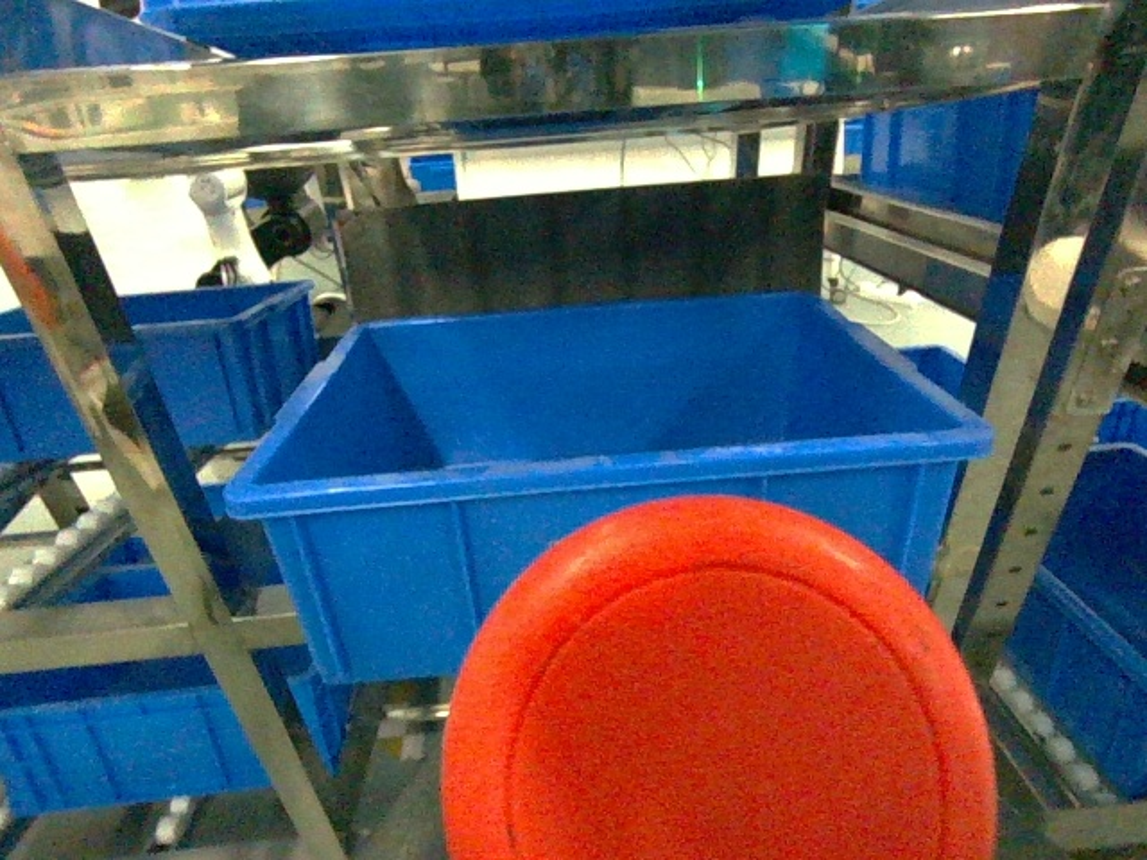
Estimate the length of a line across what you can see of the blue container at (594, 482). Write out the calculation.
Physical span ≈ 44.6 cm
Endpoints: (231, 514), (987, 448)
Apparent span = √((987 − 231)² + (514 − 448)²) = 759 px
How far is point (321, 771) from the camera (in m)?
0.774
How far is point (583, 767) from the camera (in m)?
0.088
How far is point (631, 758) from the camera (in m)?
0.090
